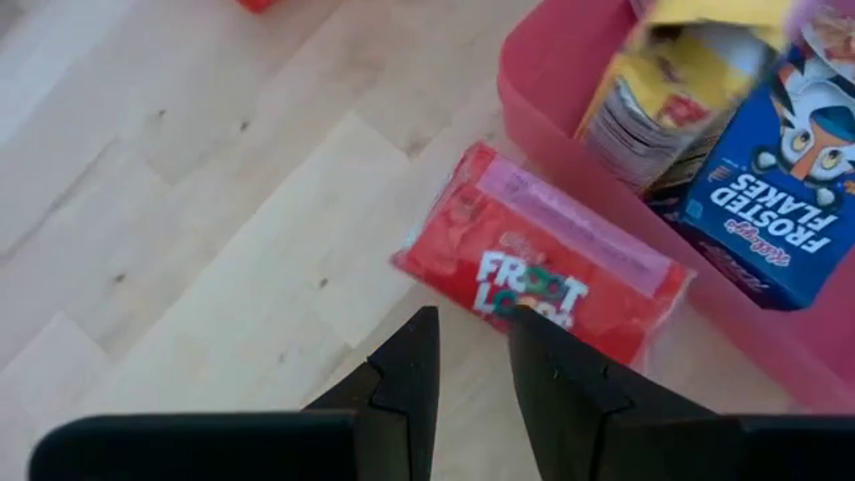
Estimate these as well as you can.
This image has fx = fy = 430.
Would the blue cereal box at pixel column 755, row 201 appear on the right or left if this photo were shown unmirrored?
right

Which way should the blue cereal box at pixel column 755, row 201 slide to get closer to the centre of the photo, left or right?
left

